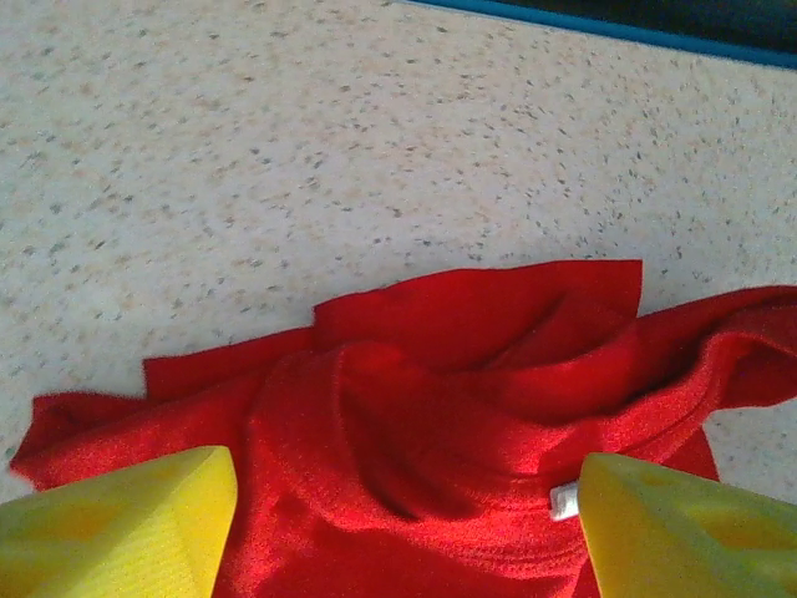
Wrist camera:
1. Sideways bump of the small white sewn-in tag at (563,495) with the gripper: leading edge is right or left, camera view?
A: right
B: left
A: right
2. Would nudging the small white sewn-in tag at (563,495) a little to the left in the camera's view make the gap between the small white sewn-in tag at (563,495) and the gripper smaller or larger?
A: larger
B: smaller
B: smaller
